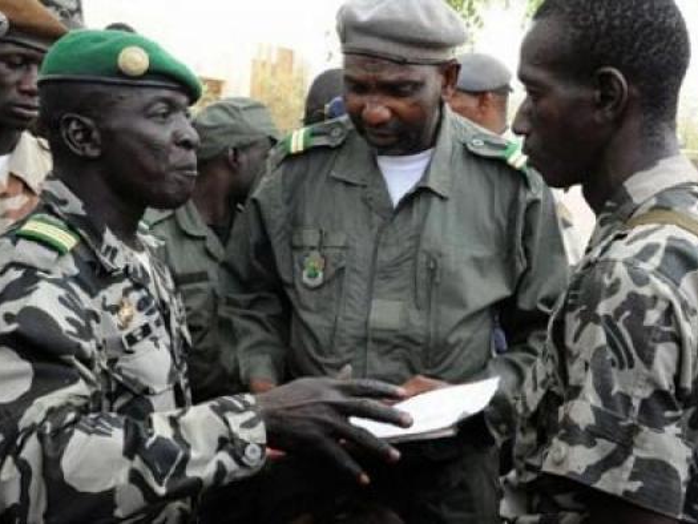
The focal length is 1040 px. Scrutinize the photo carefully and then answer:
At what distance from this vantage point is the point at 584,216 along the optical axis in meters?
8.83

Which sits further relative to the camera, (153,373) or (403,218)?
(403,218)

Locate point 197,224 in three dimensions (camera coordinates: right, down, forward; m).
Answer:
(-0.58, -0.15, 3.97)

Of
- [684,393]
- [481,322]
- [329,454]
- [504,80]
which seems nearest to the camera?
[684,393]

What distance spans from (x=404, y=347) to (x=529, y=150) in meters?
0.98

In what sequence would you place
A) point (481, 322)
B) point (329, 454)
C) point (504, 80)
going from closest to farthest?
point (329, 454) < point (481, 322) < point (504, 80)

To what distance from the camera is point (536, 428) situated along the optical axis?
2046 mm

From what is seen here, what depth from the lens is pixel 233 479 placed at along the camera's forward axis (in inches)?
80.7

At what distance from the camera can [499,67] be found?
5674 millimetres

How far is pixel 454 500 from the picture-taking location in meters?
2.93

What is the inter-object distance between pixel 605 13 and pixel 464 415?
944 mm

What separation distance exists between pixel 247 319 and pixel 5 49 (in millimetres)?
1126

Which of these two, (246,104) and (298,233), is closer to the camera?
(298,233)

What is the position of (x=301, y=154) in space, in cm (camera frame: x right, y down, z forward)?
(-15, -33, 316)

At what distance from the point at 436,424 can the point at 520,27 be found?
909cm

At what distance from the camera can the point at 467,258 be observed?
295 centimetres

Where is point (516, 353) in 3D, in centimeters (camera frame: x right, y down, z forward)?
(48, 26, 298)

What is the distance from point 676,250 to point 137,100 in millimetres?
1205

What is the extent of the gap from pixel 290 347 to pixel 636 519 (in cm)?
149

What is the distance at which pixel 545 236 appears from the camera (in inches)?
118

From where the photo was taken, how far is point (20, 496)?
6.26 feet

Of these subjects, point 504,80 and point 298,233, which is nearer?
point 298,233

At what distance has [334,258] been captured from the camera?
118 inches
